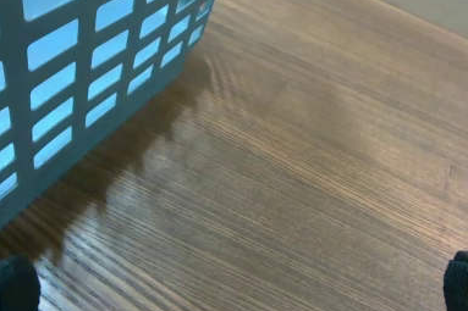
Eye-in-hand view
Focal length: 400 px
What move in the gripper's own frame would carry the fingertips to the basket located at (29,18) (inches)?
2.8 inches to the left / 1.9 inches up / 2.6 inches forward.

